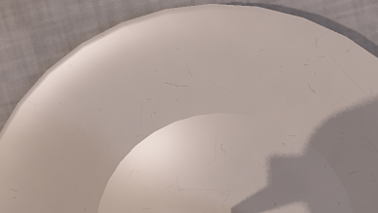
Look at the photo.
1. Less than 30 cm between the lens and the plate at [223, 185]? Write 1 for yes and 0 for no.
1
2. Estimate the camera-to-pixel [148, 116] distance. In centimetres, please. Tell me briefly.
The camera is separated from pixel [148, 116] by 19.4 cm.
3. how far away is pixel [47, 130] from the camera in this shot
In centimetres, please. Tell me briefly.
Pixel [47, 130] appears at a camera distance of 19.6 cm.
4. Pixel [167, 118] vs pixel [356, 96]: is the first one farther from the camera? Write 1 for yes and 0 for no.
1
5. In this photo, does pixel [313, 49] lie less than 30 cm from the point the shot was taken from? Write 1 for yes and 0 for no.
1
